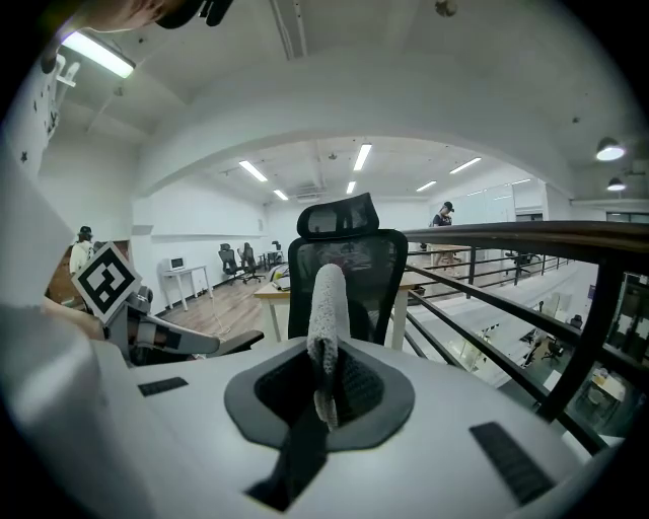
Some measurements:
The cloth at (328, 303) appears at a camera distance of 0.11 m.
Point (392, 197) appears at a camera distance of 4.73 m.
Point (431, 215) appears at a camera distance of 4.43 m.
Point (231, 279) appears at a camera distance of 4.19 m.
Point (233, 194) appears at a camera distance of 4.27 m.
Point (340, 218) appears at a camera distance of 0.59 m.
